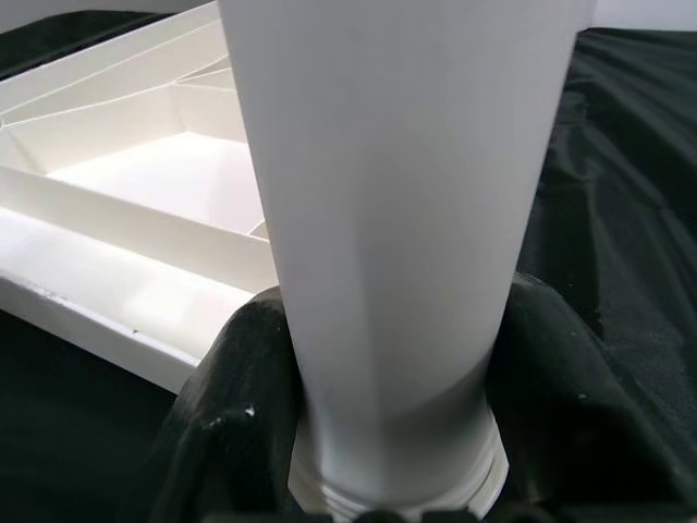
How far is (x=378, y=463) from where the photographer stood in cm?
7.4

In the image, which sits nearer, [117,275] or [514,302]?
[514,302]

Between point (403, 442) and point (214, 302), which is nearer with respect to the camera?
point (403, 442)

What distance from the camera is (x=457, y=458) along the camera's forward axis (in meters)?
0.08

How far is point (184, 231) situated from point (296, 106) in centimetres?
15.7

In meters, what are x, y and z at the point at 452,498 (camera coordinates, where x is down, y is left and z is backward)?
(0.044, -0.019, -0.080)

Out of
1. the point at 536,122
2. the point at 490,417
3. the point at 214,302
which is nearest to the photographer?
the point at 536,122

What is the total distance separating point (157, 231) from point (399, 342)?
0.17m

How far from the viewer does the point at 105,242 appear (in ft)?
0.72

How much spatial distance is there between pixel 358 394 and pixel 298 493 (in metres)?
0.03

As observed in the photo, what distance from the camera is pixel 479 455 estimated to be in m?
0.08

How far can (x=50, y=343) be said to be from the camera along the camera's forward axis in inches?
7.06

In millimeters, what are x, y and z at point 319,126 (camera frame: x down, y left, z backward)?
(-15, 3, -51)

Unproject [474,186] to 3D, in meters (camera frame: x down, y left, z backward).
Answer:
(-0.008, -0.015, -0.052)

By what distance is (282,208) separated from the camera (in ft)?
0.19

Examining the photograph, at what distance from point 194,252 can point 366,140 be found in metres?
0.16

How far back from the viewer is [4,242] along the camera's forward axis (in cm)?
22.7

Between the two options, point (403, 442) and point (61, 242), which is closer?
point (403, 442)

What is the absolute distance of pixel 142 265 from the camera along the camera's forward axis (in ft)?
0.68

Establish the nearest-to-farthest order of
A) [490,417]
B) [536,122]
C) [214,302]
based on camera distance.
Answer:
[536,122]
[490,417]
[214,302]

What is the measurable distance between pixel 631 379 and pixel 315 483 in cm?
5.6

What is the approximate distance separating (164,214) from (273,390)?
154mm

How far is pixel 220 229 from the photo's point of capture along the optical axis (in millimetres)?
184
